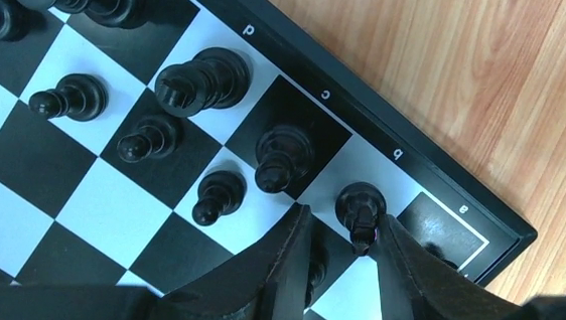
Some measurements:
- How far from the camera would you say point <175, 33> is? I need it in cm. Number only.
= 14.5
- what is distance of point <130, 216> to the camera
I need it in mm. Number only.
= 166
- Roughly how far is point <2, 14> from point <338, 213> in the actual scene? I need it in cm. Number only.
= 12.3
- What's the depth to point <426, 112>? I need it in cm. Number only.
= 15.6
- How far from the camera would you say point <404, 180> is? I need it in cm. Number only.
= 14.8
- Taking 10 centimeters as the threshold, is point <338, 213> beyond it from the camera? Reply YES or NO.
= YES
